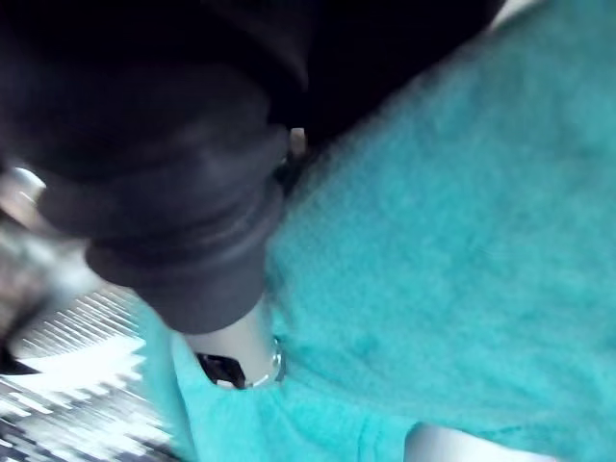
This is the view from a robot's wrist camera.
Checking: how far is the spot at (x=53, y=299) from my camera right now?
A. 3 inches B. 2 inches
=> A
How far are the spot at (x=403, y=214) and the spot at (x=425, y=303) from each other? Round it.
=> 1 inch
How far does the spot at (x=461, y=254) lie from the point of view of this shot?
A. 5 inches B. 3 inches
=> B
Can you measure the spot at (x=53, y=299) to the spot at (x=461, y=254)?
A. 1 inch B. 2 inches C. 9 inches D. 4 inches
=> D
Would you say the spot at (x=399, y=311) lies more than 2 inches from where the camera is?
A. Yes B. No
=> A
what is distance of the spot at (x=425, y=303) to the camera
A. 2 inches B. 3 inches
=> B
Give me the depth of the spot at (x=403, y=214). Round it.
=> 3 inches
